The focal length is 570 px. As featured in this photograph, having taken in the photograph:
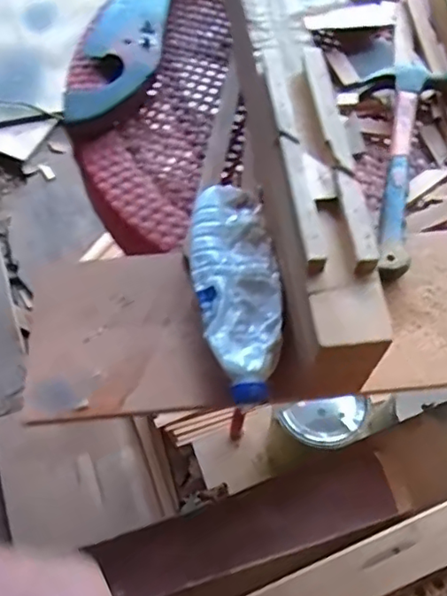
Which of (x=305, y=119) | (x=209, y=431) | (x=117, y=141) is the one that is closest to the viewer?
(x=305, y=119)

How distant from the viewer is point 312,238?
0.40 metres

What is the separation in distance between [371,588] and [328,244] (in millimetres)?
249

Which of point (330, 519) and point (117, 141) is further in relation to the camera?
point (117, 141)

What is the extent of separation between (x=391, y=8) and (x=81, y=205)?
924mm

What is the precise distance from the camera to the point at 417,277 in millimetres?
513

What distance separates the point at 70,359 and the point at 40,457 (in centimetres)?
83.8

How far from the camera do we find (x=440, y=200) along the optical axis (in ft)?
1.91

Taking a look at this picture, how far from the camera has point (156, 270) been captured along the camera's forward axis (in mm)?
509

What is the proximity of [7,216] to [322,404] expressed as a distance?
3.030 ft

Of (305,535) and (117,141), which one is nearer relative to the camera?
(305,535)

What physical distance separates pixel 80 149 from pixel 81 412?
11.26 inches

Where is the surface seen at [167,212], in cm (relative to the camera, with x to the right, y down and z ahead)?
(-5.6, -8.5, 57.2)

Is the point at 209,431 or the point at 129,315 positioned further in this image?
the point at 209,431

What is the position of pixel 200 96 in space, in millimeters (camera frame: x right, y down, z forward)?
(-27, -232, 665)

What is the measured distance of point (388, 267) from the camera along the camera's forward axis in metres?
0.50

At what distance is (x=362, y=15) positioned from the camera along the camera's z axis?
28.47 inches

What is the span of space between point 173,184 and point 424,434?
0.34m

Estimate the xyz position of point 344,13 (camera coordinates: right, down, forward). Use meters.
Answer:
(0.151, -0.354, 0.723)

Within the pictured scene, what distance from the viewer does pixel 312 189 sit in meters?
0.43

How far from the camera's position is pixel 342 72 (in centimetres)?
68.6

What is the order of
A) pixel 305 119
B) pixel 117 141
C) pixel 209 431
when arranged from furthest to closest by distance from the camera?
pixel 209 431 → pixel 117 141 → pixel 305 119

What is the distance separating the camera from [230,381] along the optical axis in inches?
17.45
